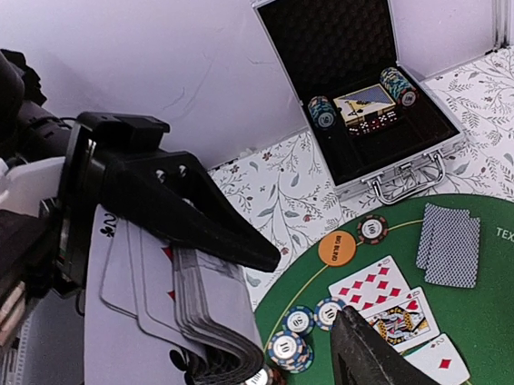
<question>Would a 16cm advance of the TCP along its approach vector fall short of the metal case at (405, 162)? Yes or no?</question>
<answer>Yes.</answer>
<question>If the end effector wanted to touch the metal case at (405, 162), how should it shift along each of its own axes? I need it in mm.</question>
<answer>203mm right; 68mm down; 275mm forward.</answer>
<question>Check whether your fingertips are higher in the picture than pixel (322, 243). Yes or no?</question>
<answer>No.</answer>
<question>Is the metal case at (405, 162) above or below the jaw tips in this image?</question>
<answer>Above.</answer>
